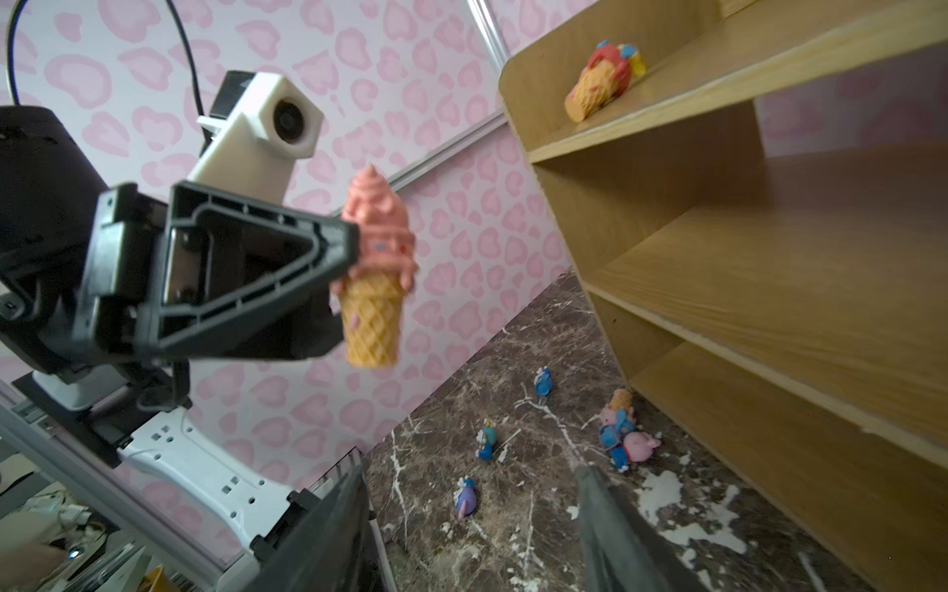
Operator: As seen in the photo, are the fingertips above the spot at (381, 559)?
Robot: Yes.
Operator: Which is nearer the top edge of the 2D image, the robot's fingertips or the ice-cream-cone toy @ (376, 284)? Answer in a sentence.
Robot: The ice-cream-cone toy @ (376, 284) is nearer the top of the 2D image than the robot's fingertips.
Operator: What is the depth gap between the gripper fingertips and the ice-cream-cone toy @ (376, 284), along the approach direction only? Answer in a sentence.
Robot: The axial distance from the jaws to the ice-cream-cone toy @ (376, 284) is 55 millimeters.
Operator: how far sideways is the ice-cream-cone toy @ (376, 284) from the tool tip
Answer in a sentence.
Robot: Lining my fingers up with the ice-cream-cone toy @ (376, 284) takes a sideways move of 38 millimeters left.
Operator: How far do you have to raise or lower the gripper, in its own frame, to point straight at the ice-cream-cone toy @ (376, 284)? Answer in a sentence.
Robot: In the gripper frame, the vertical correction needed to align with the ice-cream-cone toy @ (376, 284) is 34 millimeters up.
